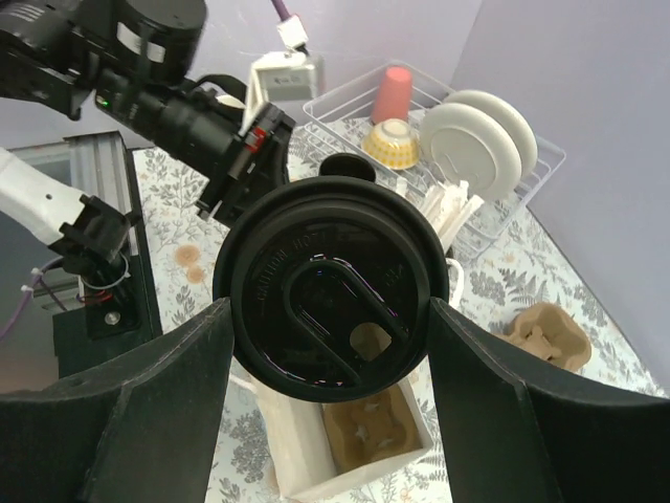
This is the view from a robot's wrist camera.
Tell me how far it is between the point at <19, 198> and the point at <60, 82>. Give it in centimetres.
23.3 cm
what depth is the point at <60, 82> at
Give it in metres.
0.290 m
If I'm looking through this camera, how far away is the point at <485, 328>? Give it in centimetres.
66.0 cm
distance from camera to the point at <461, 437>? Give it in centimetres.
10.3 cm
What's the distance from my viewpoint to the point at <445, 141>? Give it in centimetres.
71.2 cm
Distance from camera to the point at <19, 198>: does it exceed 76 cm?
no
